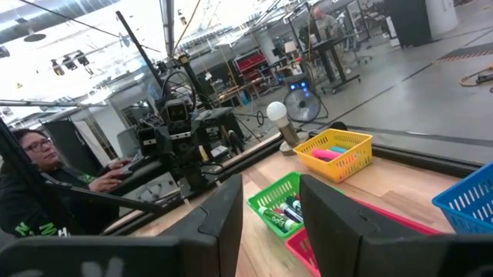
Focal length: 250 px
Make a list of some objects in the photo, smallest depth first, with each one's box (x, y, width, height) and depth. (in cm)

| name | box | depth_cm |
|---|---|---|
| blue plastic basket | [432, 163, 61, 71] | 27.1 |
| red plastic basket | [285, 199, 156, 78] | 31.9 |
| marker | [258, 206, 39, 25] | 41.0 |
| marker | [280, 203, 23, 19] | 44.5 |
| yellow plastic basket | [294, 129, 78, 53] | 47.1 |
| green plastic basket | [247, 172, 57, 67] | 47.4 |
| pink eraser | [312, 149, 30, 11] | 56.4 |
| white lamp | [267, 102, 33, 53] | 69.8 |
| white light bulb | [267, 102, 22, 26] | 69.8 |
| black fan | [283, 74, 40, 48] | 371.9 |
| white lamp | [284, 41, 13, 13] | 443.3 |
| office chair | [347, 32, 26, 33] | 467.0 |

